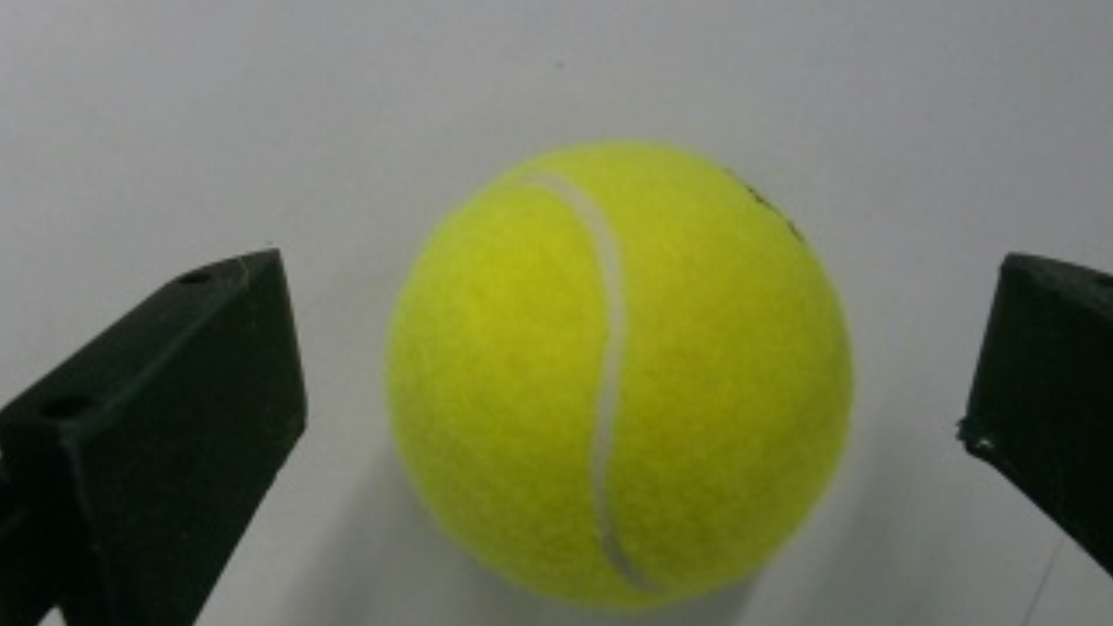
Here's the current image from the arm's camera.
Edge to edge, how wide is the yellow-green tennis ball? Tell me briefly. roughly 0.057 meters
